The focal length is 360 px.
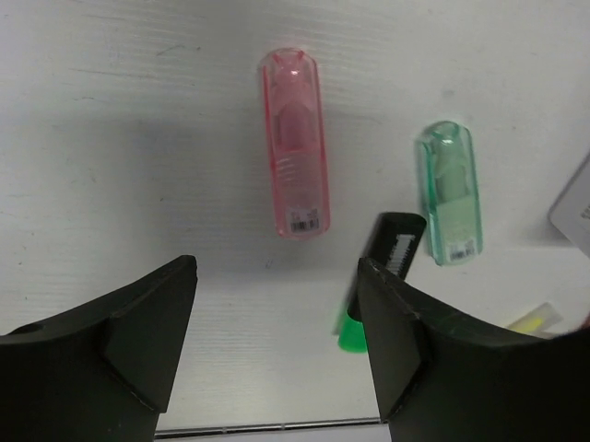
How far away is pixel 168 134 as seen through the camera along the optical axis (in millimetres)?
152

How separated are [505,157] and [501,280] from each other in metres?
0.10

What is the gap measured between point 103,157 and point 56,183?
27mm

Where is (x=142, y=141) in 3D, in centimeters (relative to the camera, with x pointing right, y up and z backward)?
(-6.2, 3.5, -15.2)

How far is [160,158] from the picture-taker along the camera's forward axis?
0.16m

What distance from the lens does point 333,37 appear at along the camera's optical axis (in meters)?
0.14

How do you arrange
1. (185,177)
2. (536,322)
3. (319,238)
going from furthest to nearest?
1. (536,322)
2. (319,238)
3. (185,177)

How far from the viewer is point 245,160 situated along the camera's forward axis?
0.535ft

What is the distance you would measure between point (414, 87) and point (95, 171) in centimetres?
14.2

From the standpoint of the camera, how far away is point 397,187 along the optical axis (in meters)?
0.18

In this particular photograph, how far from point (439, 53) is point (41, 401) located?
6.45 inches

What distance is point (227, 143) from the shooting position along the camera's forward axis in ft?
0.52

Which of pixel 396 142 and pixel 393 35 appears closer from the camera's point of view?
pixel 393 35

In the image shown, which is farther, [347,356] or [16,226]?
[347,356]

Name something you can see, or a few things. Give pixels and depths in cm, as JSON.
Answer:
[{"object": "pink marker", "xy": [296, 147], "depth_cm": 14.8}]

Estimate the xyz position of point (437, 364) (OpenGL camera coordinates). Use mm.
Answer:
(29, -27, -69)

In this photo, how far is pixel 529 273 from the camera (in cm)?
23.6

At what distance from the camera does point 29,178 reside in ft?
0.51
